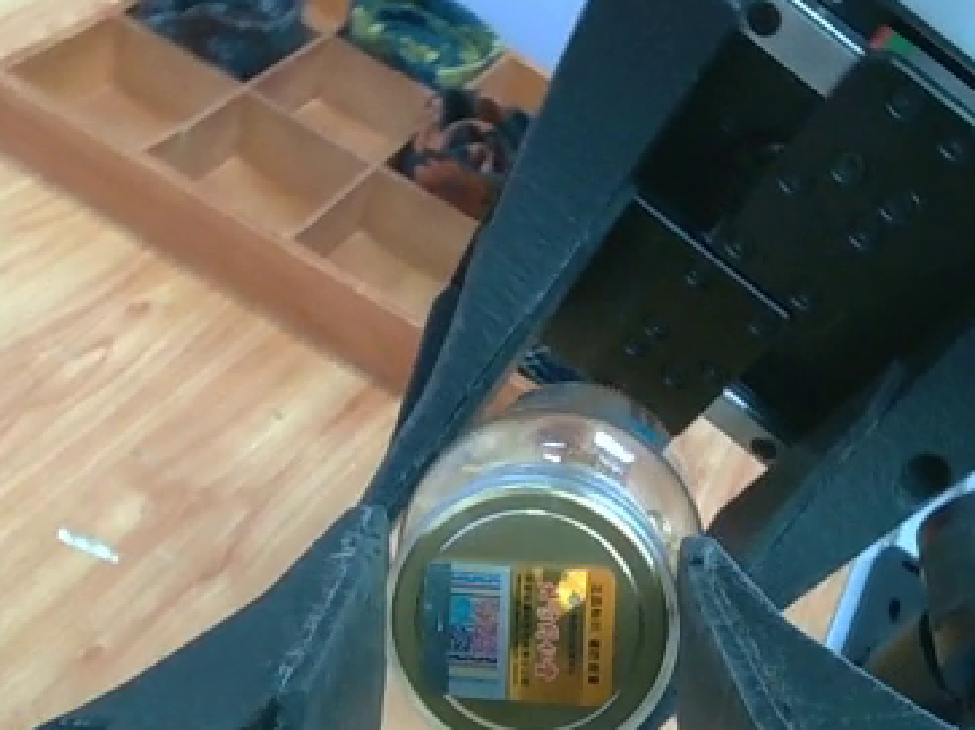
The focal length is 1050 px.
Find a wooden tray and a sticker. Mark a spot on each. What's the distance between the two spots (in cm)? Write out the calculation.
Wooden tray: at (261, 181), depth: about 58.0 cm
Sticker: at (530, 632), depth: about 13.9 cm
Gap across the image: about 22.3 cm
Depth gap = 58.0 - 13.9 = 44.1 cm
Straight-line distance = sqrt(gap across the image^2 + depth gap^2) = sqrt(22.3^2 + 44.1^2) = 49.4 cm
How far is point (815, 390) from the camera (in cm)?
20.6
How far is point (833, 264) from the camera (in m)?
0.183
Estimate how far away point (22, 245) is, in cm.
50.7
